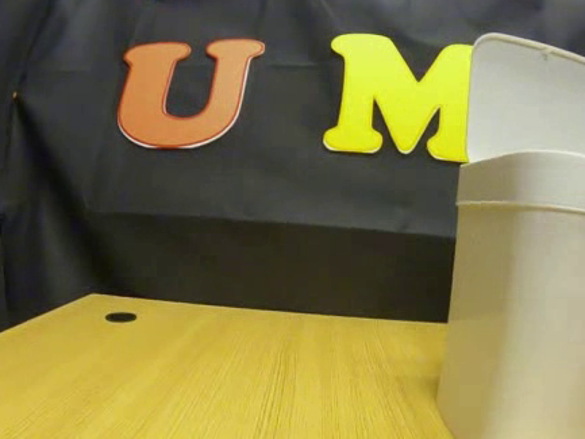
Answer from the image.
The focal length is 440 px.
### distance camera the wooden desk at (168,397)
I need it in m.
0.367 m

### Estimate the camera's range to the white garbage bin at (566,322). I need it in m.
0.233 m

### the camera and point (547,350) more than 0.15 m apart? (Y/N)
Y

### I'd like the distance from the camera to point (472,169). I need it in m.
0.352 m

